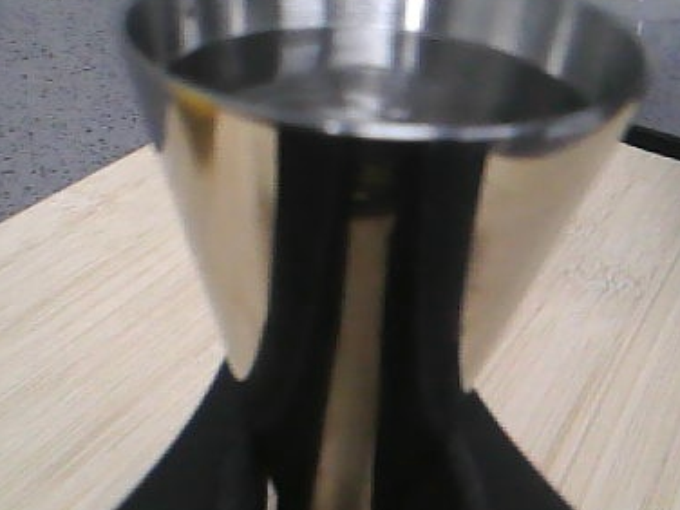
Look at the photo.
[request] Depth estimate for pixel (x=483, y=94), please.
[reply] The depth at pixel (x=483, y=94) is 96 millimeters.
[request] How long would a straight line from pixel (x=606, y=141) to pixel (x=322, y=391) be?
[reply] The distance of pixel (x=606, y=141) from pixel (x=322, y=391) is about 32 millimeters.
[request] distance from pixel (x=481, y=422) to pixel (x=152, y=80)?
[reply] Pixel (x=152, y=80) lies at a distance from pixel (x=481, y=422) of about 48 millimeters.
